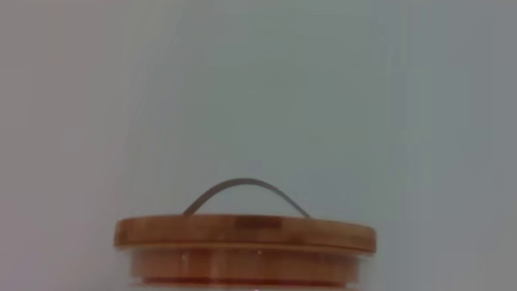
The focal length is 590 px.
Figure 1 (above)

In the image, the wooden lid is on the left.
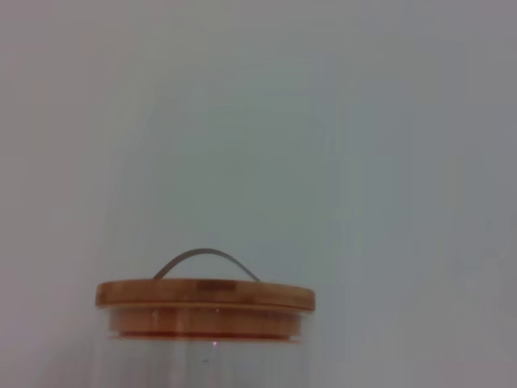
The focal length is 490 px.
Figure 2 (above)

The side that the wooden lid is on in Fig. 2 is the left.
